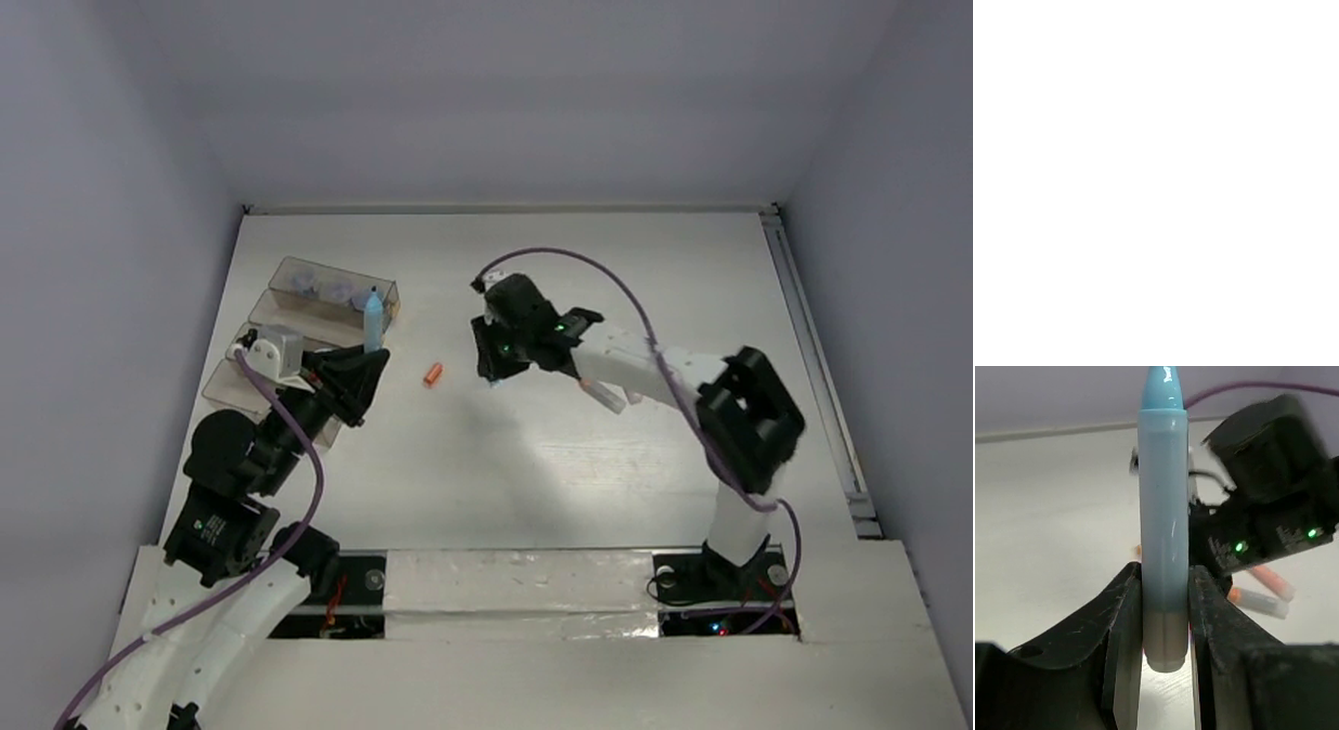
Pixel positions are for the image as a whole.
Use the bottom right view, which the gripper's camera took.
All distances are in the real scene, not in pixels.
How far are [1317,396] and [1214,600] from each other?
952 millimetres

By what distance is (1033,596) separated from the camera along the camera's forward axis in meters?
0.520

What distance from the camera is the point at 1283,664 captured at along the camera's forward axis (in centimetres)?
3.4

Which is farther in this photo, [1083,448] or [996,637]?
[1083,448]

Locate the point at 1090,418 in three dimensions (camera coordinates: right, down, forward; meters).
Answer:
(-0.128, -0.250, 0.813)

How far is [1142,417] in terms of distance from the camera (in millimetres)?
113

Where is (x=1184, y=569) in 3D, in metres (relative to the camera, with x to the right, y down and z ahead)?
(0.008, 0.006, 0.127)

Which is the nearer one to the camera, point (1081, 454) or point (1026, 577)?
point (1026, 577)

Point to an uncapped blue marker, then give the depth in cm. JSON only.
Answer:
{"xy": [1162, 466], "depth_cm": 11.5}

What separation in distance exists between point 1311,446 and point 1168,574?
0.195m

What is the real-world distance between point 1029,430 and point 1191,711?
0.778m

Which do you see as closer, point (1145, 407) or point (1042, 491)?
point (1145, 407)

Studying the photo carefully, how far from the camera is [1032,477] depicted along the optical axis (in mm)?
659

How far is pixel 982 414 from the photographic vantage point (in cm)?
69.9

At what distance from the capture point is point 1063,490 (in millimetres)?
656

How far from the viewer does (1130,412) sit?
853mm

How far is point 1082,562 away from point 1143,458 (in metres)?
0.468

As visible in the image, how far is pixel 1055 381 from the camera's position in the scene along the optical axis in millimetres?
718
